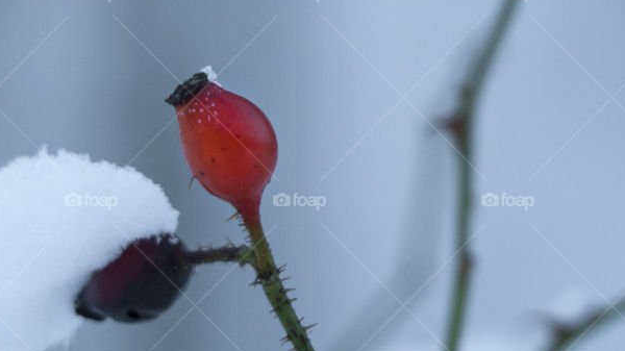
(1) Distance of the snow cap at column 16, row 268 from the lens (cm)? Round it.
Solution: 13
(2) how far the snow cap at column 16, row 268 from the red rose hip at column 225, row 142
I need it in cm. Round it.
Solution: 4
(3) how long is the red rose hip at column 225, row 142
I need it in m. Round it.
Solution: 0.02
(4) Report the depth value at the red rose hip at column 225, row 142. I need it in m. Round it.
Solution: 0.11
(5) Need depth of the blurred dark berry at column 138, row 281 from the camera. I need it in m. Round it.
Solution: 0.12
